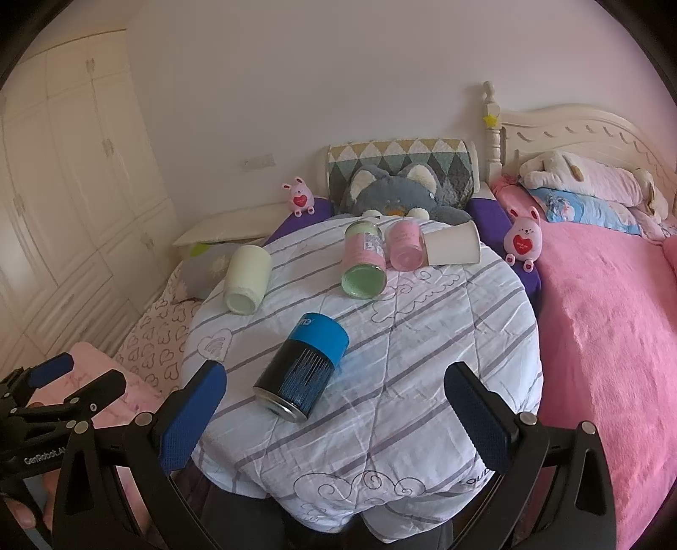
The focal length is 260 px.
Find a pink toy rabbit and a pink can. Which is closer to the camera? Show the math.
Pink toy rabbit: at (523, 243), depth ≈ 54.6 cm
Pink can: at (403, 237), depth ≈ 40.5 cm
Comparison: 40.5 < 54.6
Closer to the camera: pink can
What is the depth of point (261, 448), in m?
0.237
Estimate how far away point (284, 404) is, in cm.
22.5
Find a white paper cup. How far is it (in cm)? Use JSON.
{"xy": [248, 276], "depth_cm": 40.2}
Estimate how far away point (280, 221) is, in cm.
135.3
